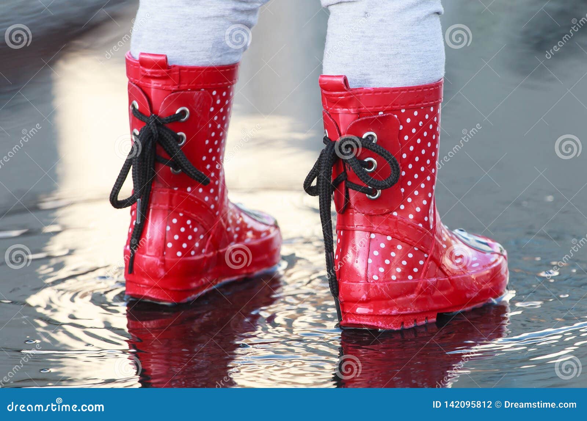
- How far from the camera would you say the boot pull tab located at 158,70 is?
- approx. 80.5cm
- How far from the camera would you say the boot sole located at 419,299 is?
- approx. 80.1cm
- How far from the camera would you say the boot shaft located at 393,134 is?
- approx. 77.4cm
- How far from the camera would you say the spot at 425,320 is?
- approx. 80.3cm
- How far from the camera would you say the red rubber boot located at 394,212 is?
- approx. 78.9cm
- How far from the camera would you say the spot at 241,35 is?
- approx. 84.2cm
